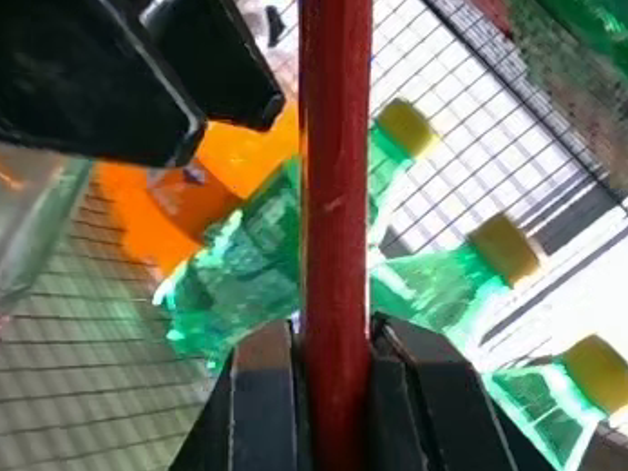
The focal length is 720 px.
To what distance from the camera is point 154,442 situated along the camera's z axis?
28.5 centimetres

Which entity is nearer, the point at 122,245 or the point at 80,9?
the point at 80,9

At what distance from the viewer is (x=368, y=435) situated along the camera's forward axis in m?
0.077

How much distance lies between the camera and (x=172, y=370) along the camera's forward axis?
33.8cm

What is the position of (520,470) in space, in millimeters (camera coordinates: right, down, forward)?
(19, 22, 67)

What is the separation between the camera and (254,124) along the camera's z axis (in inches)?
5.22

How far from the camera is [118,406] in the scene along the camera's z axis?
28.4 centimetres

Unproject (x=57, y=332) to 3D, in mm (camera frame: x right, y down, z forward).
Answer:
(-107, 40, 287)

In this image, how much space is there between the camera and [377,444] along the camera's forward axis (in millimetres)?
71

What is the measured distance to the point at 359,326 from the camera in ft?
0.254

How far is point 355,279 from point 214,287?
27.2 centimetres

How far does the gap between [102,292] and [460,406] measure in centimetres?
28.9

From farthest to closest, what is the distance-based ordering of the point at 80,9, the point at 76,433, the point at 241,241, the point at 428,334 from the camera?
the point at 241,241, the point at 76,433, the point at 428,334, the point at 80,9

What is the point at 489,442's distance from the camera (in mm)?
69

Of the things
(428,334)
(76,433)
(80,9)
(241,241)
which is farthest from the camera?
(241,241)

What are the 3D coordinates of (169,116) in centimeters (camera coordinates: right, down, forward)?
(-1.4, -1.1, 6.8)

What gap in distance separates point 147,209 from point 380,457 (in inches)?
12.59

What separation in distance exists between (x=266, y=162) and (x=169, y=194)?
0.055 meters

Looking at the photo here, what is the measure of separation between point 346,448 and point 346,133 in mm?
34

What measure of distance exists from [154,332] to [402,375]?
286 mm

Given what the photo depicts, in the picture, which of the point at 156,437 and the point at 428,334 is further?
the point at 156,437

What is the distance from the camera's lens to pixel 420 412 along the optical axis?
74 millimetres

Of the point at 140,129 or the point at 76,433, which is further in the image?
the point at 76,433
